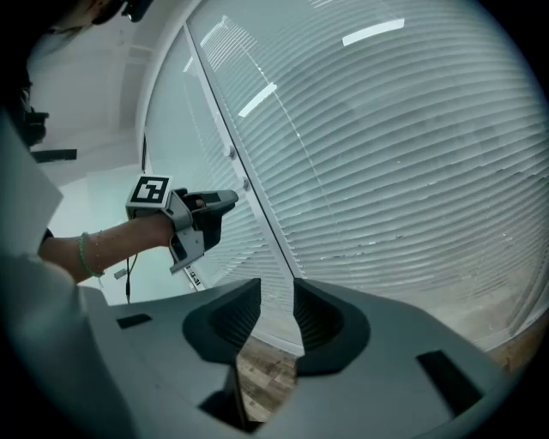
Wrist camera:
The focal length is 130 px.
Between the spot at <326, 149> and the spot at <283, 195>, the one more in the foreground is the spot at <326, 149>.
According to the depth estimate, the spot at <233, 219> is 45 centimetres from the camera.
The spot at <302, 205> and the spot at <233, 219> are 27 centimetres apart.
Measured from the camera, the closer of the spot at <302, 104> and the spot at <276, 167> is the spot at <302, 104>.
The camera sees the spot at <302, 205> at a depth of 29 centimetres.
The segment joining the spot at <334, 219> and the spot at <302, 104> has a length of 25 centimetres.
